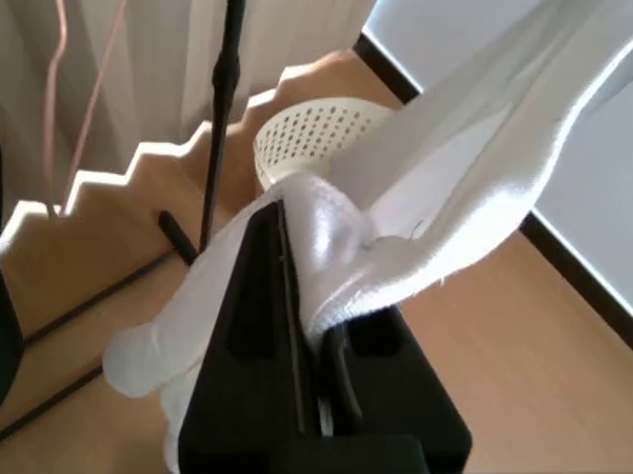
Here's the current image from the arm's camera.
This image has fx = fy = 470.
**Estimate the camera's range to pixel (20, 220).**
Its depth is about 1.20 m.

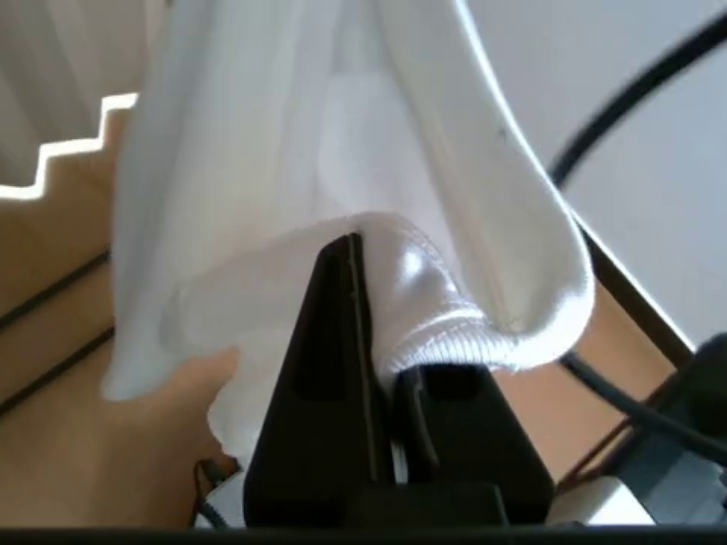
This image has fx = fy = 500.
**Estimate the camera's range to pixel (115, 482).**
Its depth is about 1.03 m.

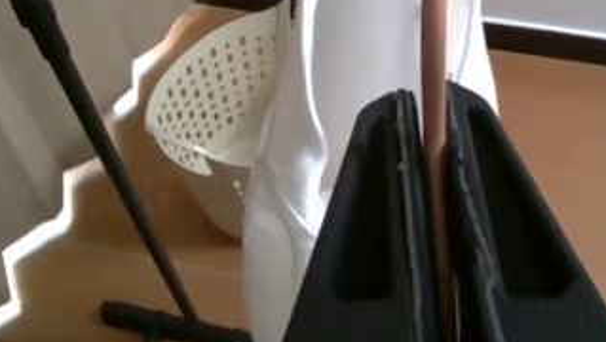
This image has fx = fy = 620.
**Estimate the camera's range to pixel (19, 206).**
Its depth is about 1.32 m.

